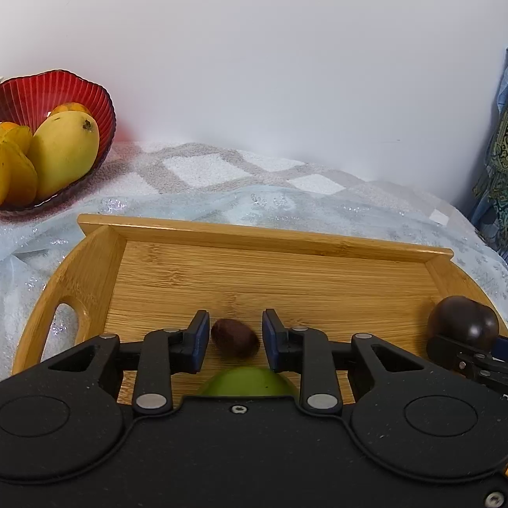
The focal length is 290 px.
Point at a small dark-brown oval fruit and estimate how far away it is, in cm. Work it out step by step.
Location: (235, 337)
Edge pixels: (234, 318), (235, 359)
Apparent size = √((235 − 234)² + (359 − 318)²) = 41 px
True size ≈ 2.4 cm
Distance = focal length × true size / apparent size = 290 × 2.4 / 41 = 17.0 cm
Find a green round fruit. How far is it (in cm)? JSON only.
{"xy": [248, 385], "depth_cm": 10.7}
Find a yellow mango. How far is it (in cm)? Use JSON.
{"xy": [64, 150], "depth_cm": 23.4}
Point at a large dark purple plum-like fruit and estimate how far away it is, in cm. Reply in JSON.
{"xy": [463, 322], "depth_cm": 15.7}
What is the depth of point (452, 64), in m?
0.34
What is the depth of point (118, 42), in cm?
31.9
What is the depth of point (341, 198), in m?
0.38
